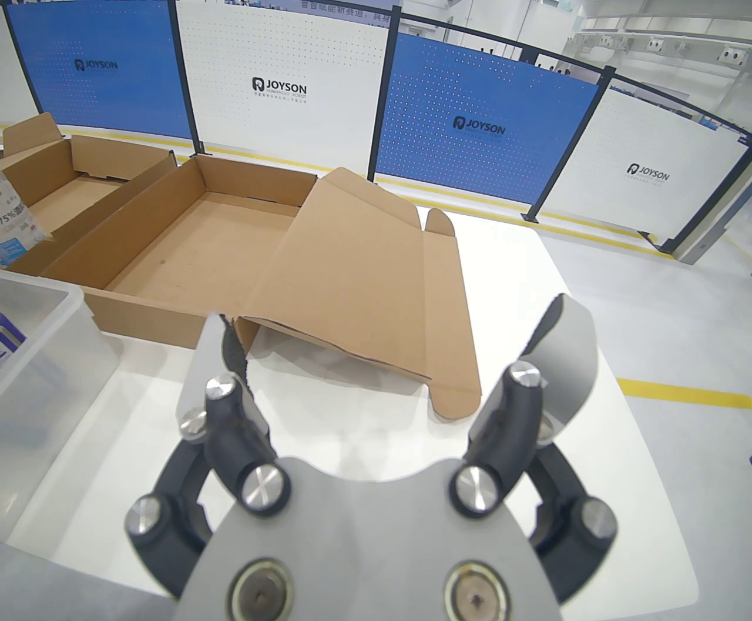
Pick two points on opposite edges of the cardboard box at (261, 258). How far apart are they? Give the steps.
Real span: about 48.2 cm
Edge pixels: (107, 219), (468, 312)
Apparent span = sqrt((468 - 107)^2 + (312 - 219)^2) = 373 px
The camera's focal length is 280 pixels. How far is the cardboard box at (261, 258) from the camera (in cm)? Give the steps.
Depth = focal length * real span / apparent span = 280 * 48.2 / 373 = 36.2 cm
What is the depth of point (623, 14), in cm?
221.4
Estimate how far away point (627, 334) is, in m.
1.614
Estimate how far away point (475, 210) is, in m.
2.390
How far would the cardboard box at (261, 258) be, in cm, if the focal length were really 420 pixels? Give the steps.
Depth = focal length * real span / apparent span = 420 * 48.2 / 373 = 54.3 cm
